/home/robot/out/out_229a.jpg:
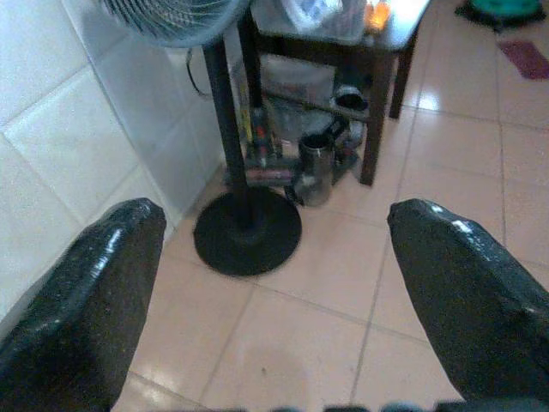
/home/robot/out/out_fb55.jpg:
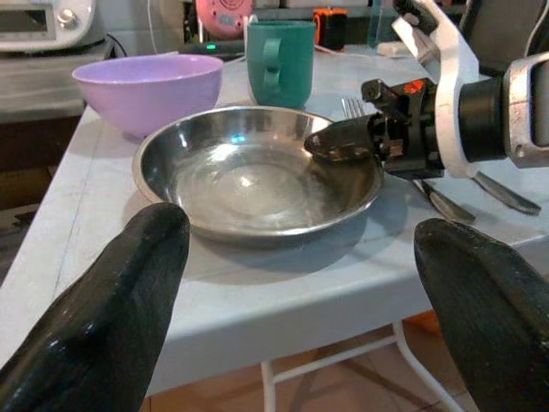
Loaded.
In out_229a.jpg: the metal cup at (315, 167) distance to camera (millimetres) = 886
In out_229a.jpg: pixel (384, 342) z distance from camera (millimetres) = 757
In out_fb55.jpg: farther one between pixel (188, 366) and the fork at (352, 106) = fork at (352, 106)
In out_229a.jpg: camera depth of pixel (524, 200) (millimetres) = 939
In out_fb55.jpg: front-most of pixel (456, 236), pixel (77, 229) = pixel (456, 236)
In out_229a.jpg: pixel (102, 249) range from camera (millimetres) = 68
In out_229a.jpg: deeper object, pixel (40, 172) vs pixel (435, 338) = pixel (40, 172)
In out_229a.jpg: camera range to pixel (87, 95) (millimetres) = 601
